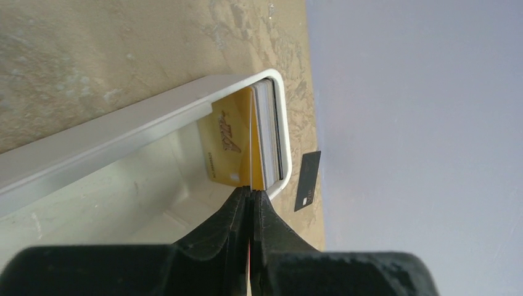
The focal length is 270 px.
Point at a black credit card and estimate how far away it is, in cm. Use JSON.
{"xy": [311, 157], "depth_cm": 38.0}
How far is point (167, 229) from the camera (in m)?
0.199
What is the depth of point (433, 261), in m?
0.368
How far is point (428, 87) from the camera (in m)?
0.267
